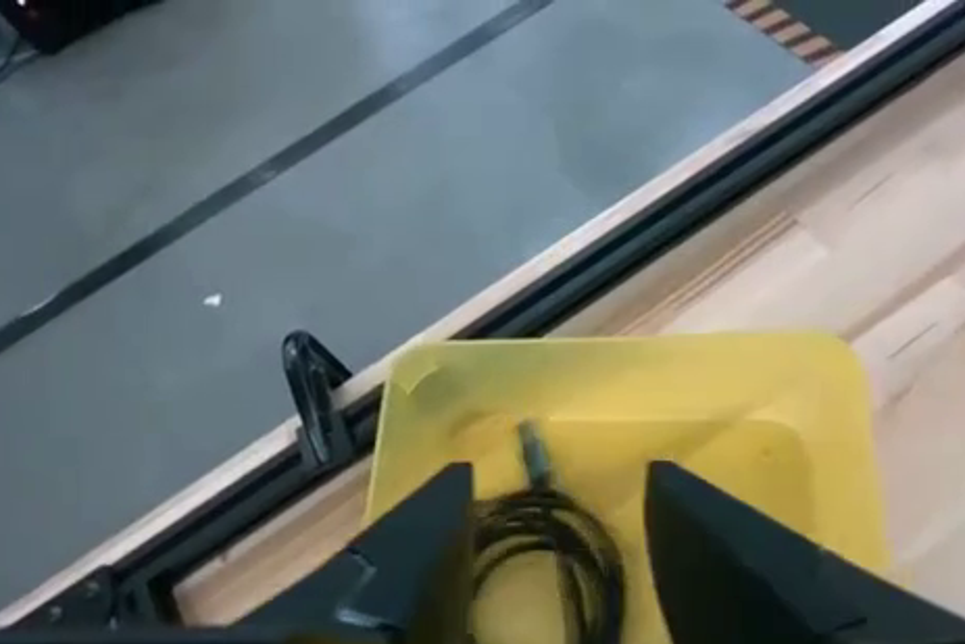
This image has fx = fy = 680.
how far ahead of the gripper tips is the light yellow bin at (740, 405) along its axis Approximately 19.4 cm.
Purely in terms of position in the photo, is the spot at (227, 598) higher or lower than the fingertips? In the photo, the spot at (227, 598) appears lower than the fingertips.
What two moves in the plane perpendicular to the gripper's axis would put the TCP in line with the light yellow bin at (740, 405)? Aligning the claw with the light yellow bin at (740, 405) in the end effector's frame takes 9.6 cm to the right and 6.2 cm down.
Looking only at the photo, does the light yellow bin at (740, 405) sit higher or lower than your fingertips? The light yellow bin at (740, 405) is higher in the photo.
